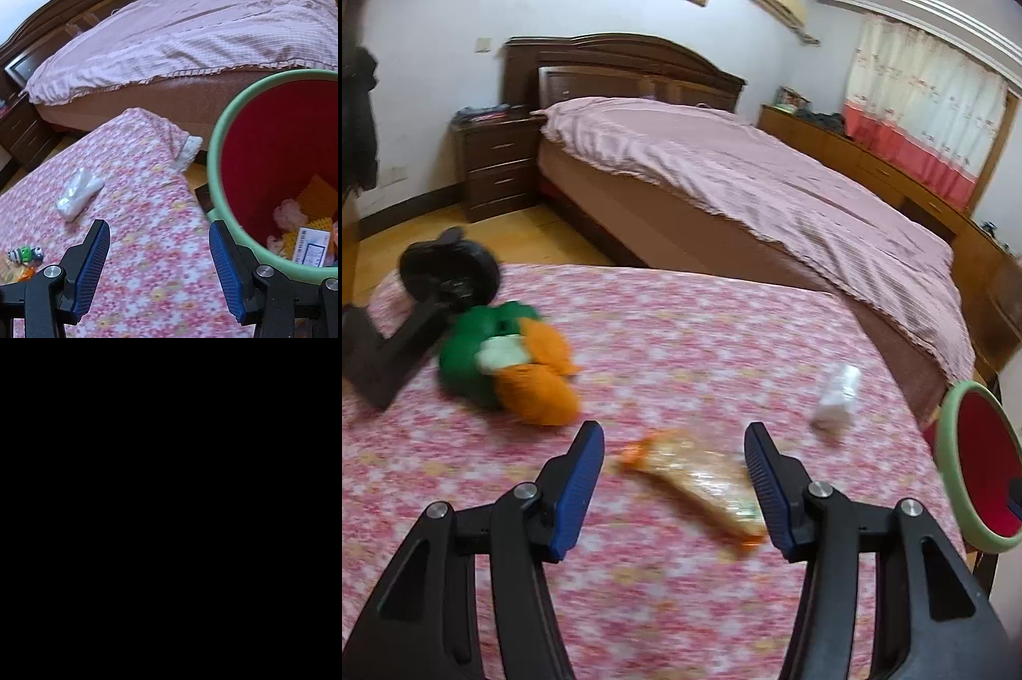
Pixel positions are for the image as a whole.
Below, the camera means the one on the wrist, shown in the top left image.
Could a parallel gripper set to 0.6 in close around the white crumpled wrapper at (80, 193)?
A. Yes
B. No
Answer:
B.
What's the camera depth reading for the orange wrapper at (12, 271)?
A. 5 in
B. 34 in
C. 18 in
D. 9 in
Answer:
D.
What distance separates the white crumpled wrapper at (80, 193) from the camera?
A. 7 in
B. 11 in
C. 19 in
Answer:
B.
